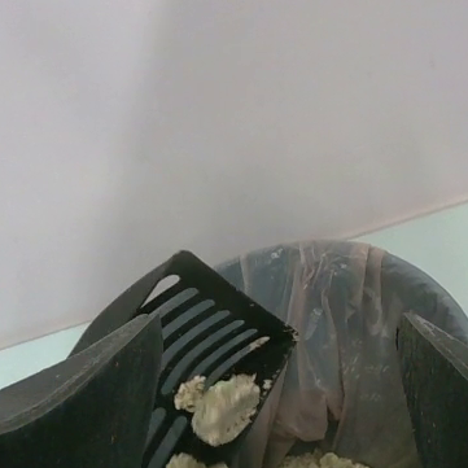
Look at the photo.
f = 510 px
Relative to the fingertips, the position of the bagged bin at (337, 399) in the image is lower.
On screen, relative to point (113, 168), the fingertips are lower.
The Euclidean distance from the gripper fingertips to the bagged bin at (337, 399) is 10 inches.
